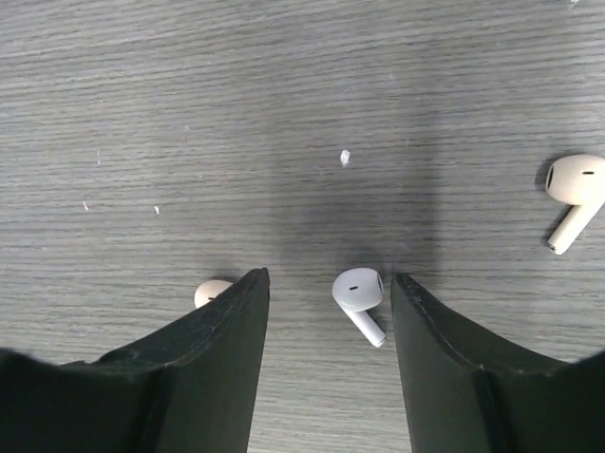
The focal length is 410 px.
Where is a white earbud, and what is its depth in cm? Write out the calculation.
Pixel: (206, 290)
Edge pixels: (194, 301), (222, 280)
Size in pixels = √((222 - 194)² + (301 - 280)²) = 35 px
Physical size ≈ 1.3 cm
Depth = focal length · physical size / size in pixels = 410 · 1.3 / 35 = 15.2 cm
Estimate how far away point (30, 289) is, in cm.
19.1
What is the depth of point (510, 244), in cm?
13.9
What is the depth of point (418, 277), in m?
0.148
